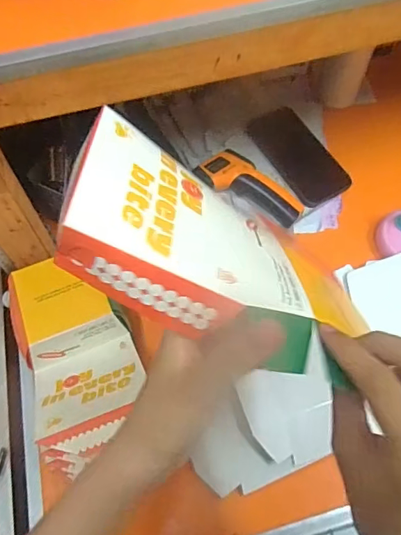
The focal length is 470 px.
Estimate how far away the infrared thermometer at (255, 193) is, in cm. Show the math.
Edge pixels: (204, 160), (299, 219)
Actual size ~ 15.7 cm
Size in pixels = sqrt((299 - 204)**2 + (219 - 160)**2) = 112 px
Depth = focal length * actual size / size in pixels = 470 * 15.7 / 112 = 65.9 cm
